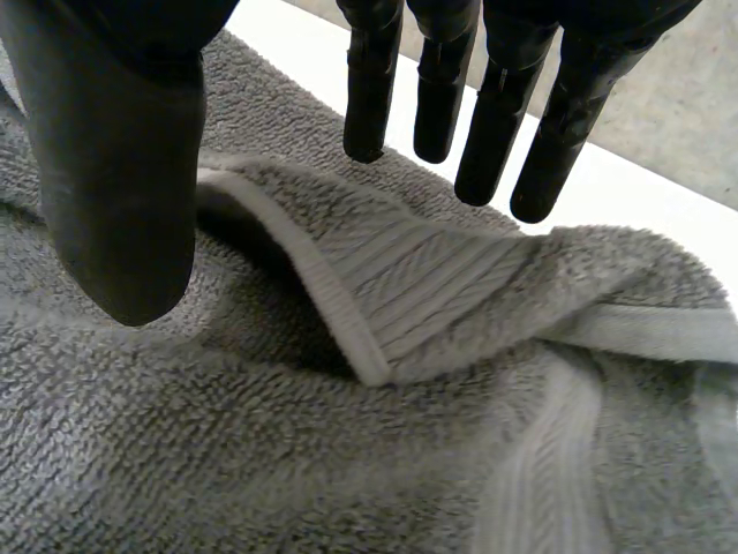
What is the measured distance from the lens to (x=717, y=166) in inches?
21.96

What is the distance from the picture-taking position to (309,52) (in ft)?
1.962

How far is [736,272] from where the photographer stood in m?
0.403

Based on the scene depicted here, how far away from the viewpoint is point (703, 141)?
21.86 inches

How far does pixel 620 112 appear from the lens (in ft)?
1.922

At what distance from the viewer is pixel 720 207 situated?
557 mm

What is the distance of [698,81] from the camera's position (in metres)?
0.535

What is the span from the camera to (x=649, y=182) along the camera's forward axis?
1.836 ft

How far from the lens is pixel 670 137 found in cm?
57.1
